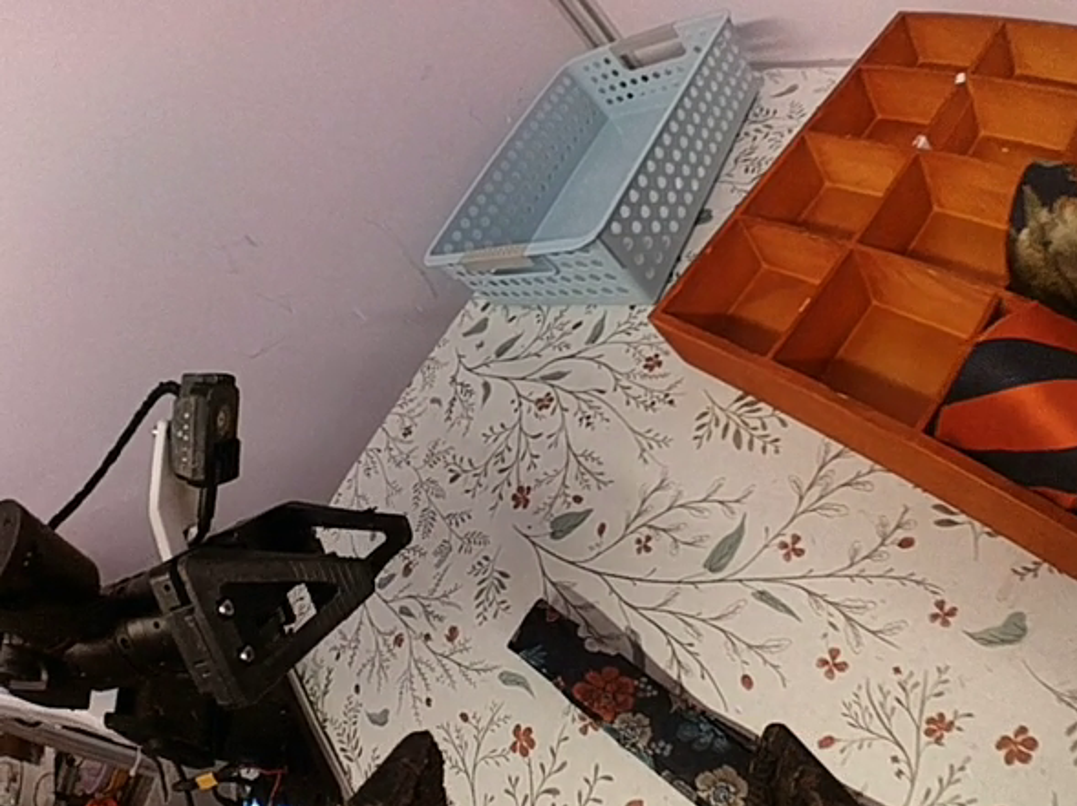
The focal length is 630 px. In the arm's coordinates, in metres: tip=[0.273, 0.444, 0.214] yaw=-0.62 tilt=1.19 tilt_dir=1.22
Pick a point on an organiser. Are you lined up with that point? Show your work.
Organiser: at (843, 293)
Spot straight below the gripper: (856, 786)
Offset right in the picture ≈ 0.061 m, ignoring height (the point only appears left of the landing spot because of the viewpoint)
Offset up in the picture ≈ 0.231 m
Picture right, in the arm's axes = (cos(yaw), sin(yaw)) = (cos(-0.62), sin(-0.62)) = (0.814, -0.581)
Picture up, in the arm's axes = (-sin(yaw), cos(yaw)) = (0.581, 0.814)
Move = offset right × picture right + offset up × picture up = 0.061 × (0.814, -0.581) + 0.231 × (0.581, 0.814) = (0.184, 0.153) m
New position = tip + move = (0.273, 0.444) + (0.184, 0.153) = (0.457, 0.597) m
Distance to move = √(0.184² + 0.153²) = 0.239 m
Lined up (within 0.02 m)? 0.239 ≥ 0.02, so no
